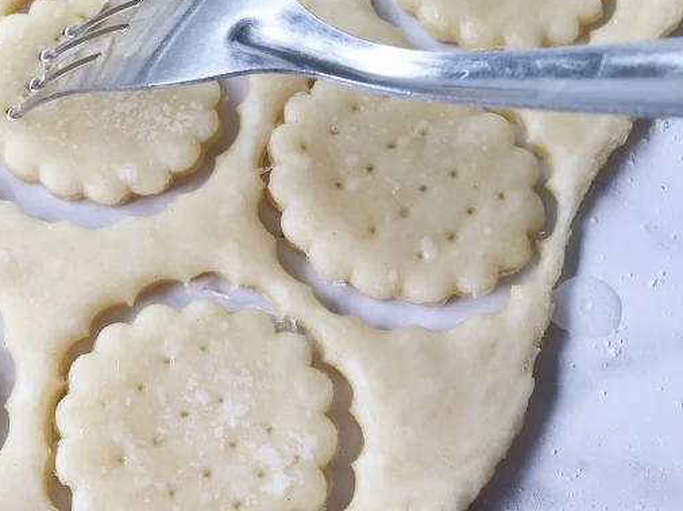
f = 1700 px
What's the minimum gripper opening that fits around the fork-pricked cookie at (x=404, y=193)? approx. 6.2 centimeters
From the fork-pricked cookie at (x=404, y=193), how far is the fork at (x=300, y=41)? approx. 5.4 centimeters
